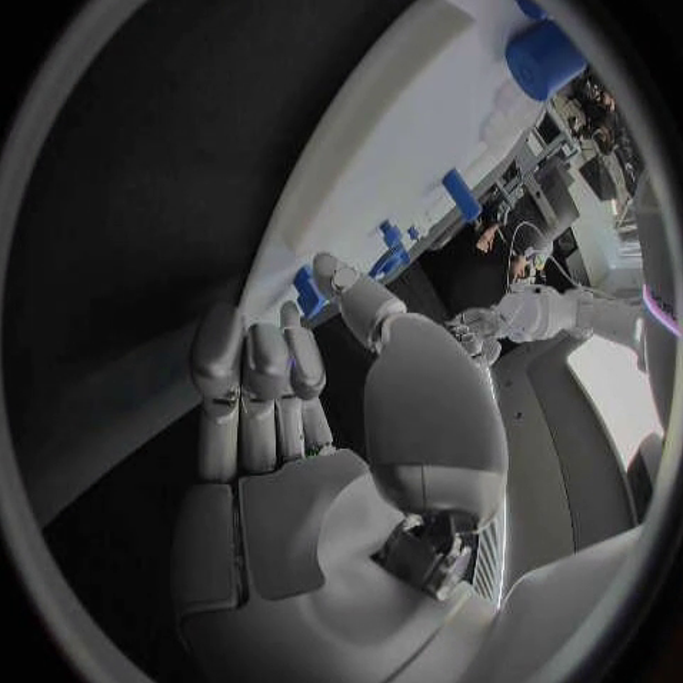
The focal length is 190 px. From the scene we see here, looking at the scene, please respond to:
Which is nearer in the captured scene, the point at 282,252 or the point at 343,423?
the point at 282,252

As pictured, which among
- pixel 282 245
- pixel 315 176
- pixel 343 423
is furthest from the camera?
pixel 343 423

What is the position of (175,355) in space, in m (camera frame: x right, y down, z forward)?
(-0.110, 0.007, 0.098)

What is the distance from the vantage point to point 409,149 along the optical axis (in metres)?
0.065

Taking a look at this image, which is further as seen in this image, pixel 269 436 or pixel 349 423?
pixel 349 423

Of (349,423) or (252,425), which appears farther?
(349,423)

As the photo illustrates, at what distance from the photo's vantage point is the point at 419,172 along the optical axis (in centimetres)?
8.9

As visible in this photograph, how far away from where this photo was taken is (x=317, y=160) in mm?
58

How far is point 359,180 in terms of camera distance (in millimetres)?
66

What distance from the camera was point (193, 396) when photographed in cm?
17.8

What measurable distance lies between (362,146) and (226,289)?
90 mm

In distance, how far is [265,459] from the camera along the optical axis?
81mm

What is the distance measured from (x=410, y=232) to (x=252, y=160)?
0.237m

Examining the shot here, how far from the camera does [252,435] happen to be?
0.264 feet

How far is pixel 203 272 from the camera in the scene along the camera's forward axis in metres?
0.073

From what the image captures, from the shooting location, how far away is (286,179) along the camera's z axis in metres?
0.068

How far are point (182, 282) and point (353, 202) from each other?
3.24 inches

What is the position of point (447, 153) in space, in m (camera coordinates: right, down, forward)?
(0.066, -0.092, 0.087)

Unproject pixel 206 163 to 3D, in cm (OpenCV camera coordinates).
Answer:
(-4.0, -4.3, 4.0)

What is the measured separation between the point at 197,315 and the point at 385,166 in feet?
0.374

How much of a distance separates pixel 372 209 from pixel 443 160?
0.199ft

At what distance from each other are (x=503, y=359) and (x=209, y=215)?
4085mm

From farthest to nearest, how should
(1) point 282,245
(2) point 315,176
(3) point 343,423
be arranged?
(3) point 343,423
(1) point 282,245
(2) point 315,176
